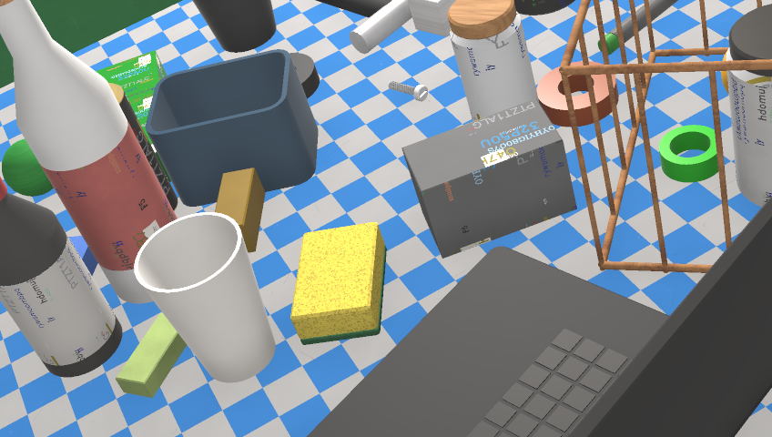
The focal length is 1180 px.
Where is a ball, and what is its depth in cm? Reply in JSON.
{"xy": [24, 171], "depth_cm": 112.0}
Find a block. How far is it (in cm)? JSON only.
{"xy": [151, 360], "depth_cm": 91.6}
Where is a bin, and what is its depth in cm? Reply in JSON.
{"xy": [235, 137], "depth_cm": 102.7}
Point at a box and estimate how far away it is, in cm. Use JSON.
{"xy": [491, 177], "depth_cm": 90.3}
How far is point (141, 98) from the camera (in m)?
1.172
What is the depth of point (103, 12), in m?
1.476
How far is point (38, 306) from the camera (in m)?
0.900
